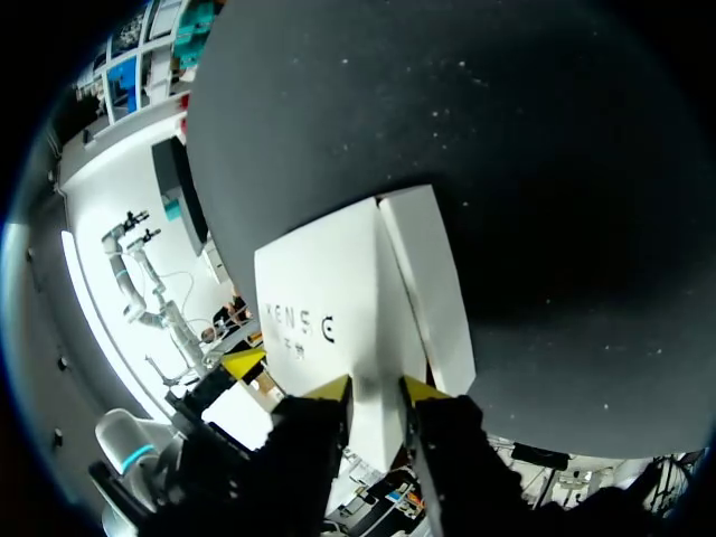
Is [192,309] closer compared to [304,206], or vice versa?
[304,206]

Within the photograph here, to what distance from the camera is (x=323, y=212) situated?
0.596 ft

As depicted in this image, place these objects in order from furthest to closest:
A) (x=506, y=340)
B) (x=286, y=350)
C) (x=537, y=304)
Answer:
1. (x=286, y=350)
2. (x=506, y=340)
3. (x=537, y=304)

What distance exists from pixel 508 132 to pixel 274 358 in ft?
0.87

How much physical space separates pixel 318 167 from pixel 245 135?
148 mm

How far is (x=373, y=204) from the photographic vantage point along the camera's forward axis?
99 mm

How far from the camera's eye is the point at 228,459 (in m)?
0.12

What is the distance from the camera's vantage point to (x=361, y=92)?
0.334ft

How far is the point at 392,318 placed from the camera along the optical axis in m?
0.11

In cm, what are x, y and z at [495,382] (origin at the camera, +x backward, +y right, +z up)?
(-15.1, 9.1, -7.2)

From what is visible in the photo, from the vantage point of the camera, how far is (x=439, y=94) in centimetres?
8.0

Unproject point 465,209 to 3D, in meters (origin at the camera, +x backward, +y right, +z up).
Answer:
(-0.107, 0.046, 0.039)

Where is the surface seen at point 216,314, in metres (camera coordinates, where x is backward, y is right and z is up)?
(-2.384, -1.931, -0.341)

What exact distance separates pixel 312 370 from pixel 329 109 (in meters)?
0.18

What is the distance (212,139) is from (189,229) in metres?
1.40

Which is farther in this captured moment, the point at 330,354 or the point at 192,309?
the point at 192,309

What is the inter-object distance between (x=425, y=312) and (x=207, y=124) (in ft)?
1.59

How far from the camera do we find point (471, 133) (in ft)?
0.27

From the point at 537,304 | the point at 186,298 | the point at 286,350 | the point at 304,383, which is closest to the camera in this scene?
the point at 537,304

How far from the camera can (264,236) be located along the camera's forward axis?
0.29 metres

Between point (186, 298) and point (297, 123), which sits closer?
point (297, 123)

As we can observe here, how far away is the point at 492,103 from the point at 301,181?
0.526 feet

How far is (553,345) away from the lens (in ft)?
0.34
